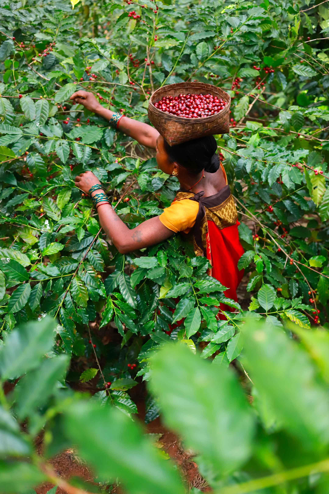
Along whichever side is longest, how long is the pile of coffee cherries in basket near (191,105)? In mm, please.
300 millimetres

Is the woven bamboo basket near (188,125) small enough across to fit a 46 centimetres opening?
yes

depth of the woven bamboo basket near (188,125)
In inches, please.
66.1 inches

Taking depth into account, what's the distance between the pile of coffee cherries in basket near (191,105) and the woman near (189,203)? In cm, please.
42.4 centimetres

